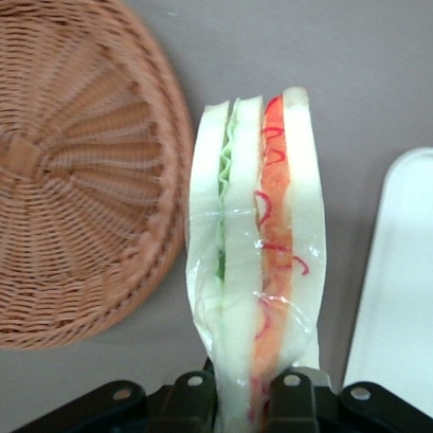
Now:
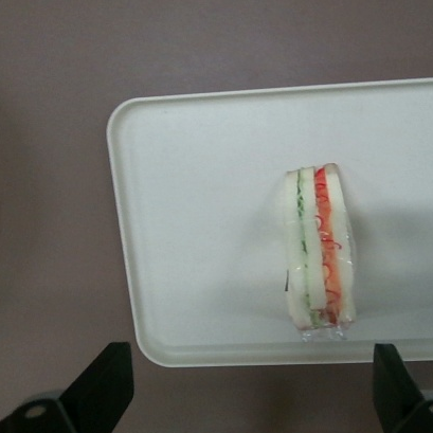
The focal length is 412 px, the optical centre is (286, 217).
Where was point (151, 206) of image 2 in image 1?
[399, 262]
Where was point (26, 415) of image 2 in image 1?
on the gripper
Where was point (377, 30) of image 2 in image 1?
out of view
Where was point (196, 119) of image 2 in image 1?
out of view
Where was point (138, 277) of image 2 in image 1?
[358, 333]
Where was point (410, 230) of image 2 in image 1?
out of view
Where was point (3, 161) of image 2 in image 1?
hidden
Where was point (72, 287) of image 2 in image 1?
hidden
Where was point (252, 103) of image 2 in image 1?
out of view
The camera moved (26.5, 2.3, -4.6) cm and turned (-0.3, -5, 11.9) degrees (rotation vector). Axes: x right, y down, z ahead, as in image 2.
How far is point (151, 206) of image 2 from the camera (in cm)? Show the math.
Same point in image 1: (399, 262)
Lens distortion: small
Corrected for the turn = (399, 262) rotated by (0.3, 5, -11.9) degrees = (445, 232)
Shift in x = 445 - 151 = 294 px
Pixels from centre = 445 - 286 = 159 px
Depth = (focal length * move right - pixels from centre * move ahead) / shift = (412 * 26.5 - 159 * (-4.6)) / 294 = (10918 - (-731.4)) / 294 = 11649.4 / 294 = 39.6 cm
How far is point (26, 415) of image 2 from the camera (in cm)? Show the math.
Same point in image 1: it moves with the camera, so can't triangulate
Estimated depth ~ 10.1 cm
